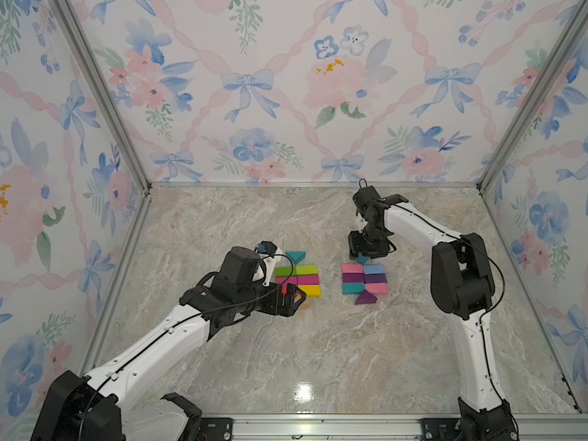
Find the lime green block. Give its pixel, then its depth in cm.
(303, 269), 101.1 cm
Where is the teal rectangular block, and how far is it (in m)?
(348, 288), 0.987 m
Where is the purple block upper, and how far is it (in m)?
(348, 277), 0.998 m
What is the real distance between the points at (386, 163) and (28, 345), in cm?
107.7
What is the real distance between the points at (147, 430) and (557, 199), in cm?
106.0
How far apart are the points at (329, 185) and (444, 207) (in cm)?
39.2
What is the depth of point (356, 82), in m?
0.976
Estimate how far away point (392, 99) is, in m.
1.023
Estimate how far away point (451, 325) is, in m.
0.651
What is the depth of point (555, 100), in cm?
93.9
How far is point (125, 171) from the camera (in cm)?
116.5
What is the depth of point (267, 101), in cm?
102.6
